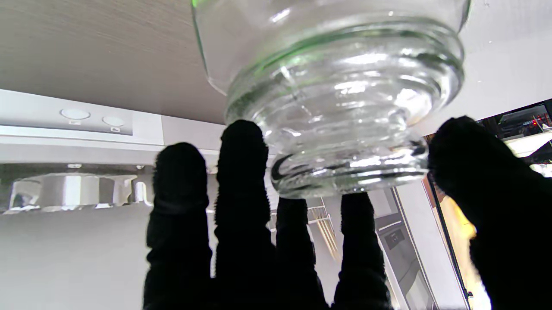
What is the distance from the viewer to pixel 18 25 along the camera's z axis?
0.20 m

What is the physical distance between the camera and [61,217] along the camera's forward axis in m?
0.27

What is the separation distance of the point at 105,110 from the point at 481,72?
0.59 m

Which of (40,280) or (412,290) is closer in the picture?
(40,280)

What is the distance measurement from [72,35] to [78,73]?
0.06 m

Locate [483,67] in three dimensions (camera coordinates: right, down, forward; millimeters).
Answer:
(325, -138, 375)

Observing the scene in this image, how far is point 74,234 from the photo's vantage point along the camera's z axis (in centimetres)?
27.3

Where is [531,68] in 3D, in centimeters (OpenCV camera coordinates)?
(43.5, -14.7, 39.9)

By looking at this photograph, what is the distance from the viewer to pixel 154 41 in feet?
0.77

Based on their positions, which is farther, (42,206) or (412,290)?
(412,290)

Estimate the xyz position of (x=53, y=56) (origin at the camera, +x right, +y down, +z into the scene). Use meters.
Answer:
(-0.230, -0.097, 0.233)

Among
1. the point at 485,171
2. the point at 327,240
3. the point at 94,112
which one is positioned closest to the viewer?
the point at 485,171

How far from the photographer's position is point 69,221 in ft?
0.90

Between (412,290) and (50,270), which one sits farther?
(412,290)

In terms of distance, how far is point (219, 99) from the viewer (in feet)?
1.18

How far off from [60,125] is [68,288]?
0.20m

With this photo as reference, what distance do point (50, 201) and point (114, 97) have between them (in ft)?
0.47

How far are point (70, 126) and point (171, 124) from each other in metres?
0.13

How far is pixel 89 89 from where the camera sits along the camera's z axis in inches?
11.44

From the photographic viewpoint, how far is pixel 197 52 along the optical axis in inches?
10.07

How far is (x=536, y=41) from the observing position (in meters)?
0.32

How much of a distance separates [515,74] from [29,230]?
0.75 meters

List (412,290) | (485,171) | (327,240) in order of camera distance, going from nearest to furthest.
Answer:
1. (485,171)
2. (327,240)
3. (412,290)
